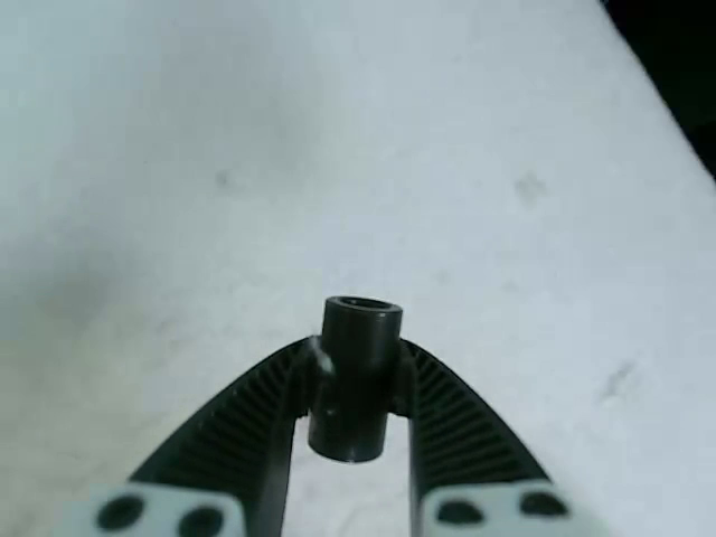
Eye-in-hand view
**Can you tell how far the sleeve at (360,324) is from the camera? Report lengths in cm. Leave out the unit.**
12.0

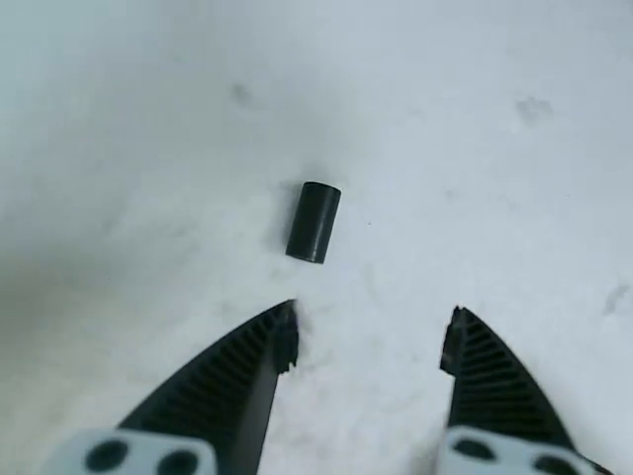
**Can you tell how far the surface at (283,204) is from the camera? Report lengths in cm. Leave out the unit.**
20.2

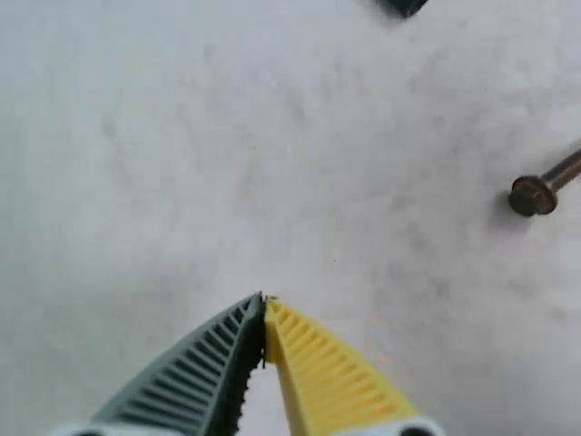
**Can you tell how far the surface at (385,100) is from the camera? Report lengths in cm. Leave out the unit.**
19.8

